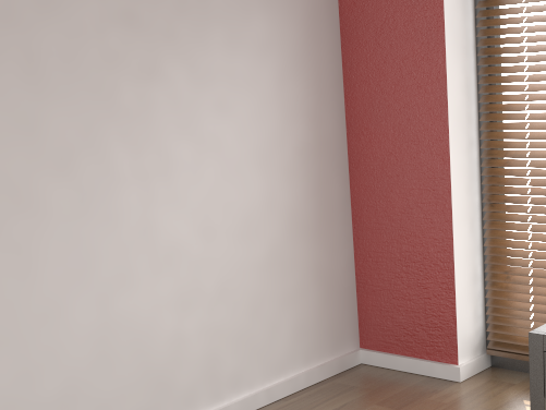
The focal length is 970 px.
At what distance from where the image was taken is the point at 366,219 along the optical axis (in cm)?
394

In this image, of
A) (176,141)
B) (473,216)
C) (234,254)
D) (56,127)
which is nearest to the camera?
(56,127)

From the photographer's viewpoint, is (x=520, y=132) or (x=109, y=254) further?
(x=520, y=132)

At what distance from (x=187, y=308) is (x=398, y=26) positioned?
1327 mm

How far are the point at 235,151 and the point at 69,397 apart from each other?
3.44 ft

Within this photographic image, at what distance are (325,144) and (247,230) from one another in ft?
1.75

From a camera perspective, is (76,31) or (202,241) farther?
(202,241)

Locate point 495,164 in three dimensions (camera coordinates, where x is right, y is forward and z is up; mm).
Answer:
(854, 3678, 158)

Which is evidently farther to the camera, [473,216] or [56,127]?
[473,216]

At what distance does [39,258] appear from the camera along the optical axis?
9.67ft

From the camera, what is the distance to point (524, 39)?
3.59 meters

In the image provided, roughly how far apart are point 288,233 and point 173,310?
0.61 m

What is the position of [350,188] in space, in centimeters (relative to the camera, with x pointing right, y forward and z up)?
(32, 397, 7)

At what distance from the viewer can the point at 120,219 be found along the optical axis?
10.4 ft

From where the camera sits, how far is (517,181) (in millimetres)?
3628

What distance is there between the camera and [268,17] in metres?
3.60

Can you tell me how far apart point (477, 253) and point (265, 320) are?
887 millimetres

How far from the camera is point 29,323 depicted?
2.93 meters

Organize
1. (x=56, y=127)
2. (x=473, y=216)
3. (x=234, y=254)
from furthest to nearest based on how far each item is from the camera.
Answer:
(x=473, y=216) > (x=234, y=254) > (x=56, y=127)

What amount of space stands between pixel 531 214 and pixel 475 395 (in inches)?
28.7

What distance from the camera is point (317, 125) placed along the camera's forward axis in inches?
150

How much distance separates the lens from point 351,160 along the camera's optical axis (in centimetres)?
395

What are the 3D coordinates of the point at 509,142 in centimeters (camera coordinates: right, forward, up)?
(90, 364, 24)
